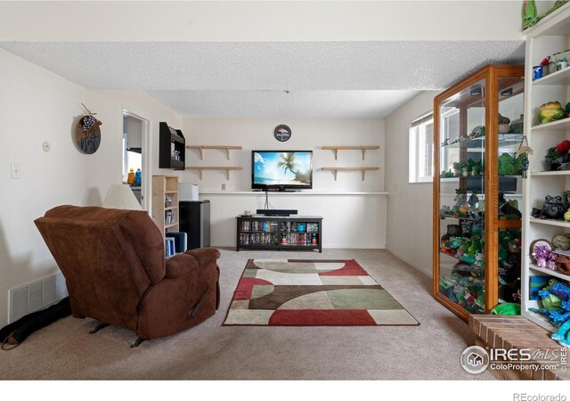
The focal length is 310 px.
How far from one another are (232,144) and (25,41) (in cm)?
368

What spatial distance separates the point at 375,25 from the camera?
2100mm

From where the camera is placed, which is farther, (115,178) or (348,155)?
(348,155)

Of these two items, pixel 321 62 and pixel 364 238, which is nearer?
pixel 321 62

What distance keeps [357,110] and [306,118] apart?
3.27 ft

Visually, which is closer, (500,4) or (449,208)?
(500,4)

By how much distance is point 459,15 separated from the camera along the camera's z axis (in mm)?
2102

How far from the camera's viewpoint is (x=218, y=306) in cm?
269

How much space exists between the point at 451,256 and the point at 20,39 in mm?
3853

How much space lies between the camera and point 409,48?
220 centimetres

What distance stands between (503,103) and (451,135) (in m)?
0.58

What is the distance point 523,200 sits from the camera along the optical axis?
2.12 m

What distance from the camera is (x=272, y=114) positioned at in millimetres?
5367

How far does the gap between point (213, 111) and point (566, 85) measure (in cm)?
450

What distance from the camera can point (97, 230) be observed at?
5.91ft

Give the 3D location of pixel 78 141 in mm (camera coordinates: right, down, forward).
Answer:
(-1990, -572, 2949)

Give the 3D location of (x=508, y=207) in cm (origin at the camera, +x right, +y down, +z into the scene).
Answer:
(171, 5, 234)

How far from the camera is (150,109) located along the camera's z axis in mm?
4477

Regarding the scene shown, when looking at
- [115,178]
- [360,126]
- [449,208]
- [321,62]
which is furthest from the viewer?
[360,126]

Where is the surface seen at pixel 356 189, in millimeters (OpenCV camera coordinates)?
(1338, -208, 5703)

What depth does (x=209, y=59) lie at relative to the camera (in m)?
2.38

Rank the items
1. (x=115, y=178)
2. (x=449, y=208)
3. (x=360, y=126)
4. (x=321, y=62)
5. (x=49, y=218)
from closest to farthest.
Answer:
(x=49, y=218), (x=321, y=62), (x=449, y=208), (x=115, y=178), (x=360, y=126)

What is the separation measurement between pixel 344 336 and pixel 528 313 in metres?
1.23
